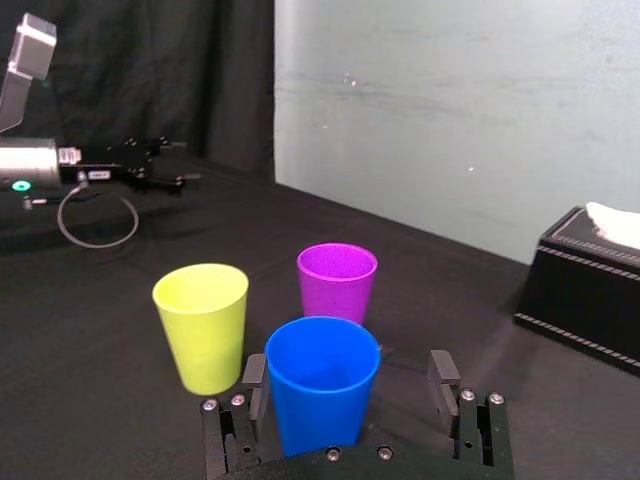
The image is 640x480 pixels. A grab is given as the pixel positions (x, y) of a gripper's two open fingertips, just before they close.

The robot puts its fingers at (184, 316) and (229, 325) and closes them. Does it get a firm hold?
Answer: No

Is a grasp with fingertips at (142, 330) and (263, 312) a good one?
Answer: Yes

